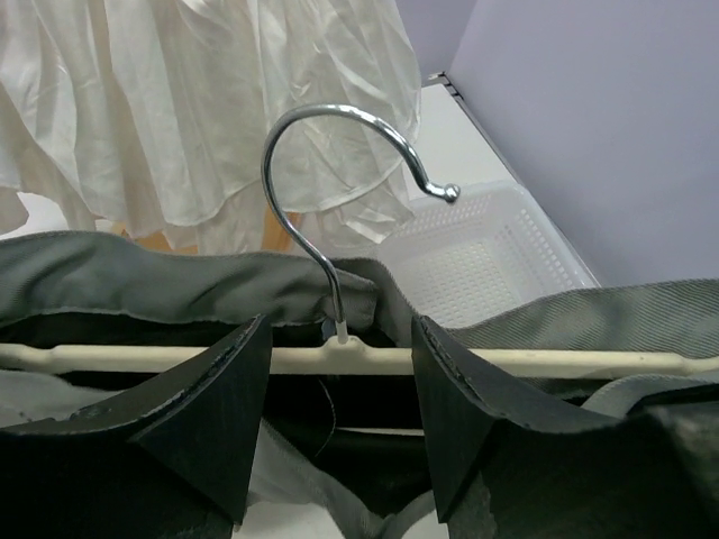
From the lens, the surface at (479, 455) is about 0.068 m away.
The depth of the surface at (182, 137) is 0.320 m.
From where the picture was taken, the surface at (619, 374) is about 0.157 m away.
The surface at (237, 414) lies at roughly 0.107 m from the camera.
